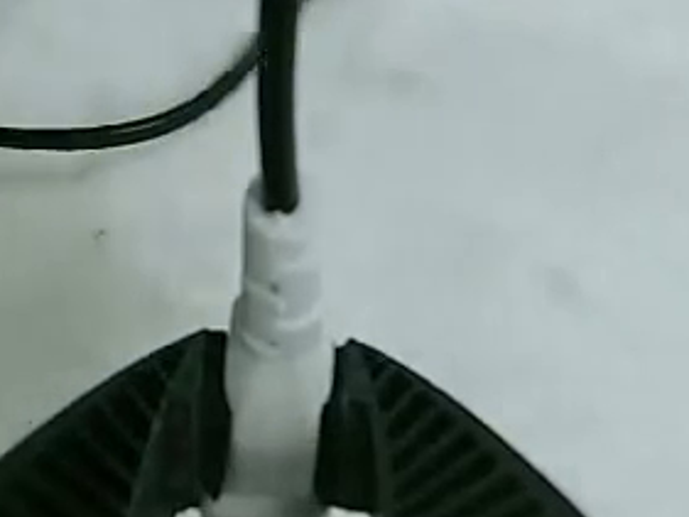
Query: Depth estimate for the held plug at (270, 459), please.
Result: 12.7 centimeters.
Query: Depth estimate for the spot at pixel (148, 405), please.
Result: 12.0 centimeters.
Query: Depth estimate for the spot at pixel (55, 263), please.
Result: 21.3 centimeters.
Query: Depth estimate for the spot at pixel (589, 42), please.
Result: 22.9 centimeters.
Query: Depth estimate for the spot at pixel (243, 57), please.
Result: 22.4 centimeters.
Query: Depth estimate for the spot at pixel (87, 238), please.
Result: 21.5 centimeters.
